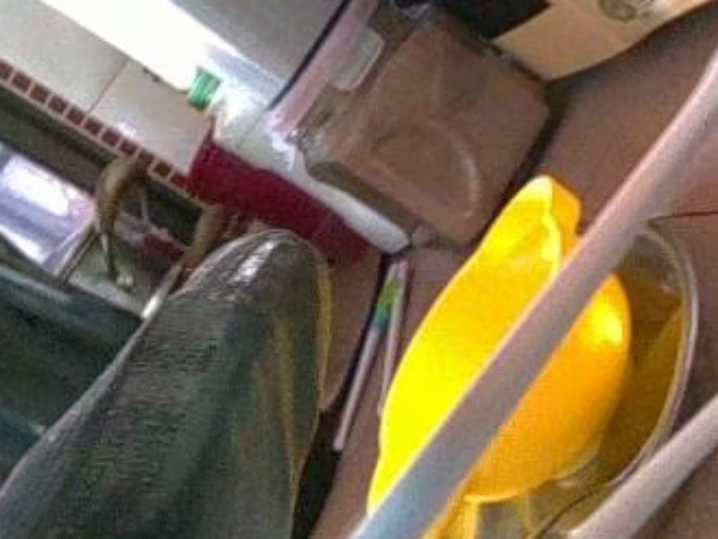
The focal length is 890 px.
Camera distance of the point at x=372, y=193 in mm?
Approximately 529 mm.

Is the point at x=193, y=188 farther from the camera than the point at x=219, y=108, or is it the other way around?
The point at x=193, y=188.

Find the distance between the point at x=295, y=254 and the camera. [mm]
Approximately 94 mm.

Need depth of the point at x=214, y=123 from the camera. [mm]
Approximately 665 mm.

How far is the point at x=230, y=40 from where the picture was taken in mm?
Approximately 512 mm.

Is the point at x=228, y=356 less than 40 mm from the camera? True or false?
False.

